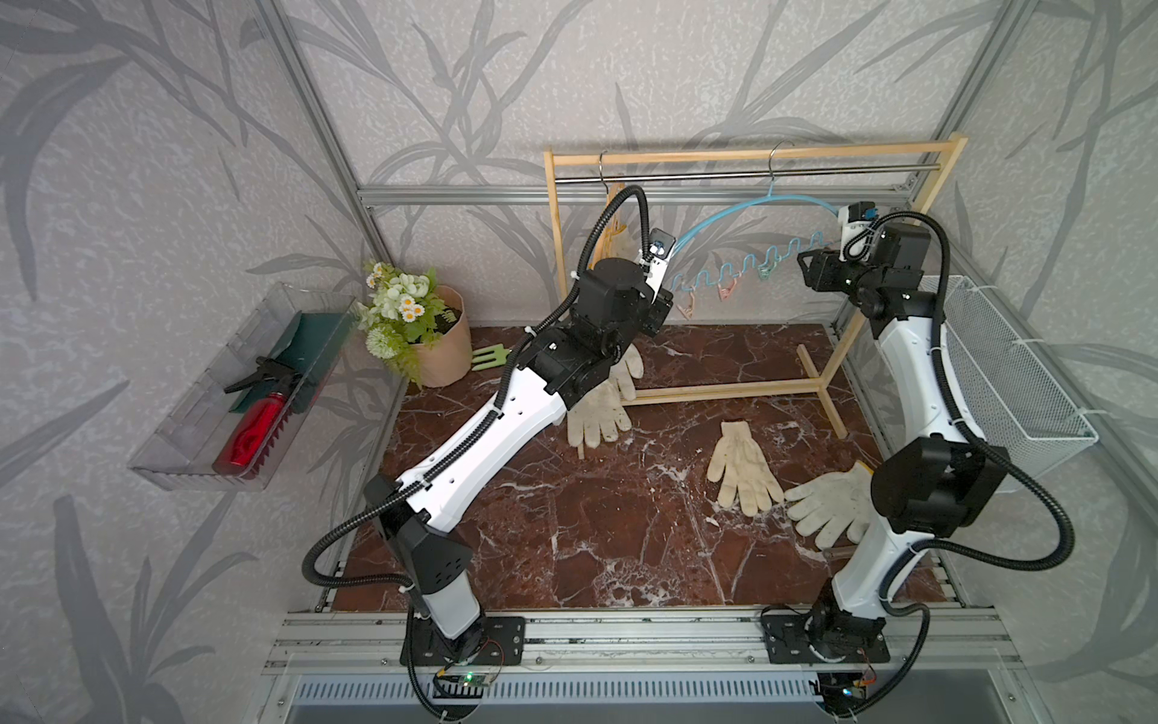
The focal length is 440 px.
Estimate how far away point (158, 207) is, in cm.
56.2
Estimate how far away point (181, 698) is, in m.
0.591
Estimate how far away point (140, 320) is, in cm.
53.5
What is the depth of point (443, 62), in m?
0.786
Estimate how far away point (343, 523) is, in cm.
40.3
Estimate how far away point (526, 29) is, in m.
0.750
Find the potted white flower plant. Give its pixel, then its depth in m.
(420, 324), 0.890 m
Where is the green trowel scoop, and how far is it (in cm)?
(304, 349), 75.1 cm
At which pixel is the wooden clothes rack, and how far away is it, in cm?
(955, 142), 63.9 cm
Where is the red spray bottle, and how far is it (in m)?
(256, 428), 0.608 m
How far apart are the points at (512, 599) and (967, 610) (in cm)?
84.4
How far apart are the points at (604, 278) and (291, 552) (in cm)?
77.5
